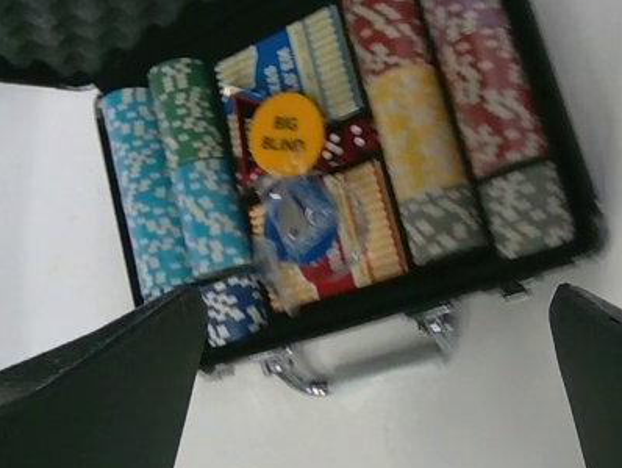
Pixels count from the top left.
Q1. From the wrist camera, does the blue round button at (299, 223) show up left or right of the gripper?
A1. left

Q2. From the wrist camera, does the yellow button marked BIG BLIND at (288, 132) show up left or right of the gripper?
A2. left

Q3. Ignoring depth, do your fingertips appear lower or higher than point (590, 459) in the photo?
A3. higher

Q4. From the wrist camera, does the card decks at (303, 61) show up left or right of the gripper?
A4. left

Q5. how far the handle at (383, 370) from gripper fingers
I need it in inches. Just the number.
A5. 8.5

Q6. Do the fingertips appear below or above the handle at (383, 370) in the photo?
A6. above

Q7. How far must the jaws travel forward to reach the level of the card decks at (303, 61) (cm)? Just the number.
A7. 22.4

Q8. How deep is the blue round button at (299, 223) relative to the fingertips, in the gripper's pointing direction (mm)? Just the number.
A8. 139

